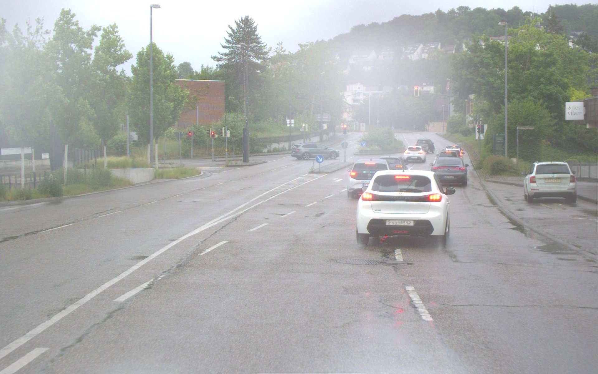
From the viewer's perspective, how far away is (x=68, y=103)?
143ft

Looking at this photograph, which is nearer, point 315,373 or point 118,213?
point 315,373

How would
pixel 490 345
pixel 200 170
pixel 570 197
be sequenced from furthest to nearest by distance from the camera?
1. pixel 200 170
2. pixel 570 197
3. pixel 490 345

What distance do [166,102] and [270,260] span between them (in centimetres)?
4679

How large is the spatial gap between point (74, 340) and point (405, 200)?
10789mm

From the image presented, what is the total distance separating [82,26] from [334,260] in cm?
2968

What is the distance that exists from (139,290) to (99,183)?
33.0 meters

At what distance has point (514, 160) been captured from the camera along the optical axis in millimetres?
64449

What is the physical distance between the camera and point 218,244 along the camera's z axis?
63.3 feet

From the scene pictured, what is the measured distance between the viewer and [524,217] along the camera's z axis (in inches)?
1160

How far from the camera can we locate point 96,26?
4427 cm

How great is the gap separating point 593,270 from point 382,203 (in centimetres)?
434

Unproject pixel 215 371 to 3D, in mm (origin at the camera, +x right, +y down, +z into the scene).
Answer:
(-596, 1365, 7797)

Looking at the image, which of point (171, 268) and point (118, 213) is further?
point (118, 213)

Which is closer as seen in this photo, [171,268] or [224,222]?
[171,268]

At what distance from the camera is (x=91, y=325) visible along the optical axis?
988cm

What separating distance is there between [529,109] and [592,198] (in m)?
36.4

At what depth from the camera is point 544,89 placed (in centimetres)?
7939

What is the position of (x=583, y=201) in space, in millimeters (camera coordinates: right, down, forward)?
(10089, 644, 37637)

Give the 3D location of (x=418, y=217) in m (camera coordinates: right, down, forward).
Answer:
(2.17, 0.61, 19.07)

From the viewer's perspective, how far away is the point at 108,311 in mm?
10957

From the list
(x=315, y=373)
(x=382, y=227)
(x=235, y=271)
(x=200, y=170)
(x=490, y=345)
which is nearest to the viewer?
(x=315, y=373)

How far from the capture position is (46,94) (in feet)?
127
